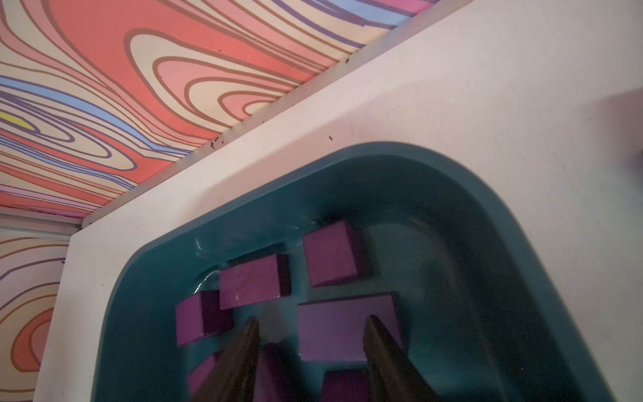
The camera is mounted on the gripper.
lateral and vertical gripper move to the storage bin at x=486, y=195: 2.1 in right, then 2.3 in up
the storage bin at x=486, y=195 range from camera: 2.8 in
